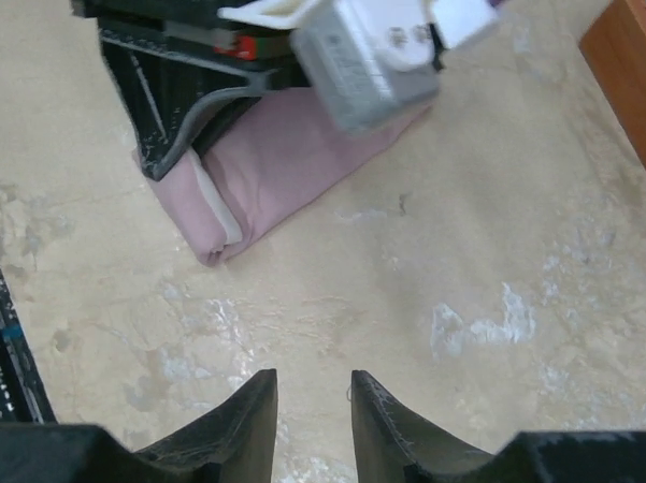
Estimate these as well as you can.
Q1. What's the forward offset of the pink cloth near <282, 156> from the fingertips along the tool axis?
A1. 0.169 metres

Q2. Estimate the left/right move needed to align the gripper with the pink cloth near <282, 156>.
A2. left by 0.017 metres

